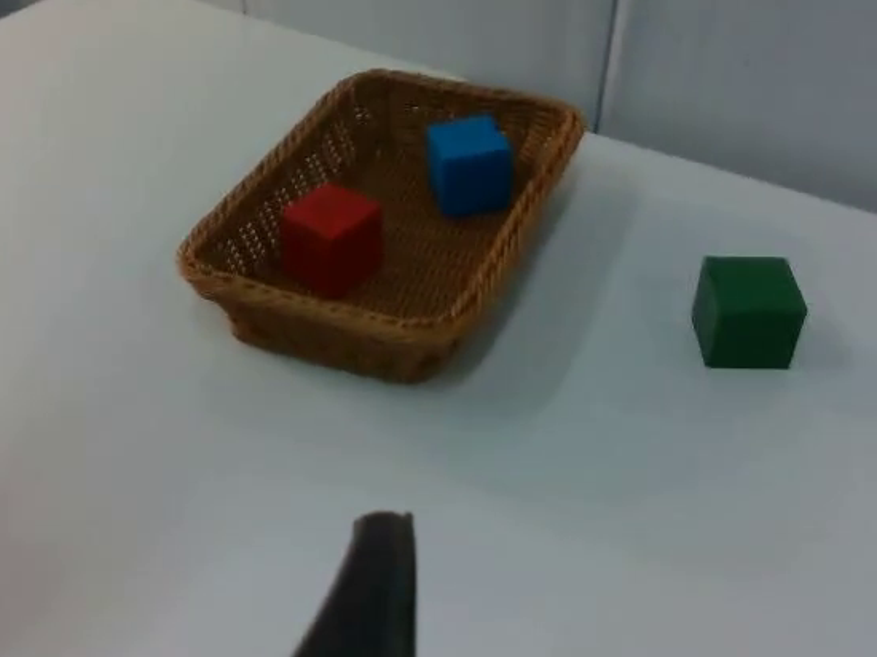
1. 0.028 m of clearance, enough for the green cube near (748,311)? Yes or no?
No
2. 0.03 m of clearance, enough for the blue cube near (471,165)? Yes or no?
No
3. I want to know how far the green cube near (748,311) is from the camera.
Roughly 56.0 cm
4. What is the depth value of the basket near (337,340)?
Roughly 57.2 cm
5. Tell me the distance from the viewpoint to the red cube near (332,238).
Roughly 60.6 cm
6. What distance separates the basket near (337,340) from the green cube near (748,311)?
Roughly 23.7 cm
